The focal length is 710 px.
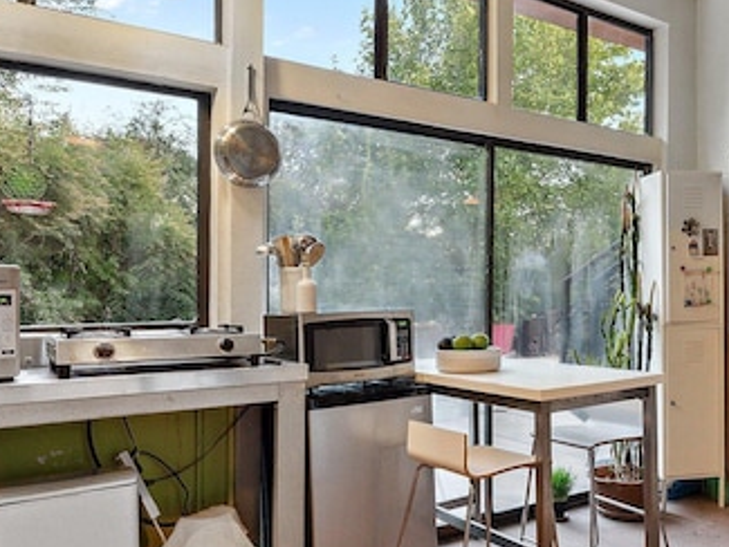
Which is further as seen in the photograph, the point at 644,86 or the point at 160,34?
the point at 644,86

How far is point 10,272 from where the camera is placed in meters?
2.34

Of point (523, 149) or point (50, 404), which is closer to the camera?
point (50, 404)

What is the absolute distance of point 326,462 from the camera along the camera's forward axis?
264cm

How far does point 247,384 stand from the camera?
248cm

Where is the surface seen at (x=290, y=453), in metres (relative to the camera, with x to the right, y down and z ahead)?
(-0.25, 0.64, 2.58)

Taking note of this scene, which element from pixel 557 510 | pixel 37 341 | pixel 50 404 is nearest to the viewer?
pixel 50 404

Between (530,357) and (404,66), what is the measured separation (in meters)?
1.75

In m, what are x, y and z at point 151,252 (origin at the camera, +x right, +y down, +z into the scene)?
(-0.82, -0.08, 3.09)

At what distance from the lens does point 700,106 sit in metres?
4.37

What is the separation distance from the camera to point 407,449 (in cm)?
271

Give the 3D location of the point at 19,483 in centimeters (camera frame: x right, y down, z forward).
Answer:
(-111, 71, 259)

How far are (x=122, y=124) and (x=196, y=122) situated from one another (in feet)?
0.92

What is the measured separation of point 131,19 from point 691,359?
10.9 ft

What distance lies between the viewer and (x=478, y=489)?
3.16m

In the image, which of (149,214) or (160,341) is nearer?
(160,341)

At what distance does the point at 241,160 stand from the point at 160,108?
1.36 feet

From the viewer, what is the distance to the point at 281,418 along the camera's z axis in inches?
101

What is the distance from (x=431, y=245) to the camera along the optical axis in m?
3.74

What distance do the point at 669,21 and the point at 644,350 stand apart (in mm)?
2114

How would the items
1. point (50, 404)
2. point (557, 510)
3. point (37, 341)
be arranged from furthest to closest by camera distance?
1. point (557, 510)
2. point (37, 341)
3. point (50, 404)

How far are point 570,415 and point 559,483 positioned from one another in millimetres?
629

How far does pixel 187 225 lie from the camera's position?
10.4ft
